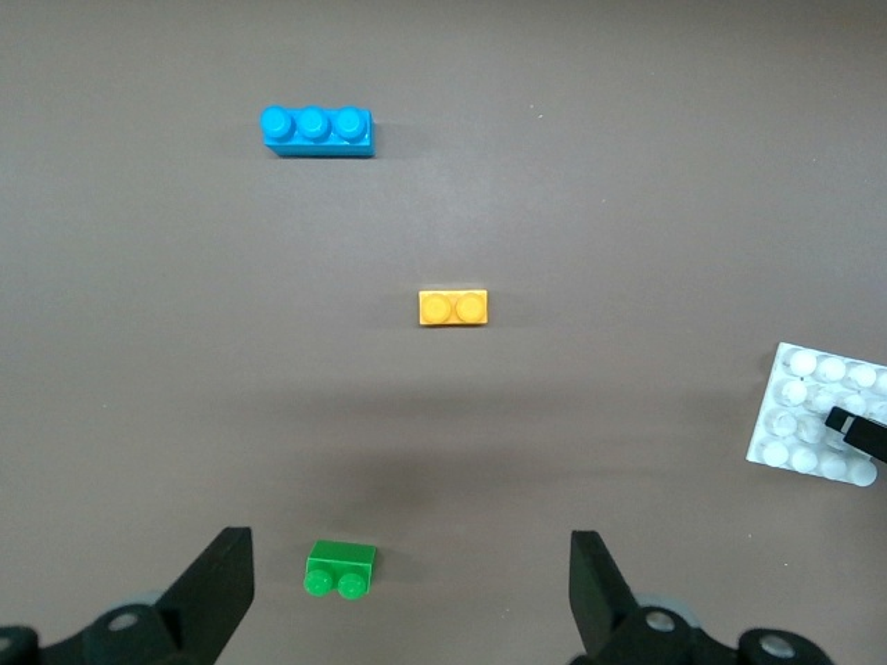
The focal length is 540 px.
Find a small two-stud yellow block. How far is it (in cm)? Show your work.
Location: (441, 308)
Endpoints: (419, 307), (487, 307)
Span in the image = 487 - 419 = 68 px
Real span: about 6.2 cm
Distance from the camera = focal length * real span / span in the image = 540 * 6.2 / 68 = 49.2 cm
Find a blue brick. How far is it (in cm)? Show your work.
Location: (312, 130)
Endpoints: (262, 130), (373, 130)
Span in the image = 373 - 262 = 111 px
Real span: about 9.6 cm
Distance from the camera = focal length * real span / span in the image = 540 * 9.6 / 111 = 46.7 cm
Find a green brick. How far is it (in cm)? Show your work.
Location: (340, 567)
Endpoints: (307, 566), (370, 573)
Span in the image = sqrt((370 - 307)^2 + (573 - 566)^2) = 63 px
Real span: about 6.2 cm
Distance from the camera = focal length * real span / span in the image = 540 * 6.2 / 63 = 53.1 cm
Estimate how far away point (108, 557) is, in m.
0.551
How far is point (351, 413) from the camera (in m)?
0.541
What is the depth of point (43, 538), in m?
0.546
